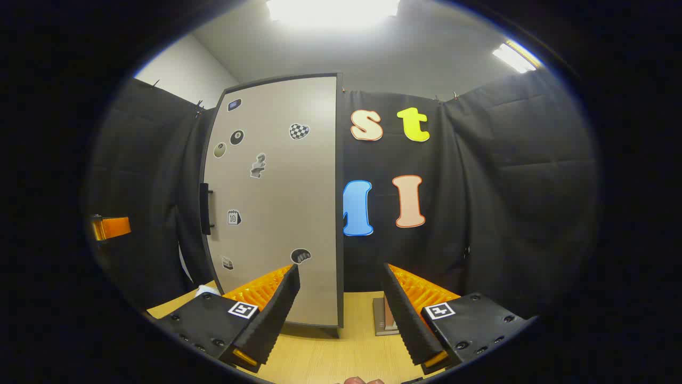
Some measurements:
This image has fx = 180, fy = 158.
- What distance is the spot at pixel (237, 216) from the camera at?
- 358 mm
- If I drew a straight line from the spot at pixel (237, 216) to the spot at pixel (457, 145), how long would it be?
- 919 mm
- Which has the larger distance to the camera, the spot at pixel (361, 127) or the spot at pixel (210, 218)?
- the spot at pixel (361, 127)
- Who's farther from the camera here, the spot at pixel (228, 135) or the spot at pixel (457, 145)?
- the spot at pixel (457, 145)
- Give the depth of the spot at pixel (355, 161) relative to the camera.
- 898 mm
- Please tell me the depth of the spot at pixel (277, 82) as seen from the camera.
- 351 mm
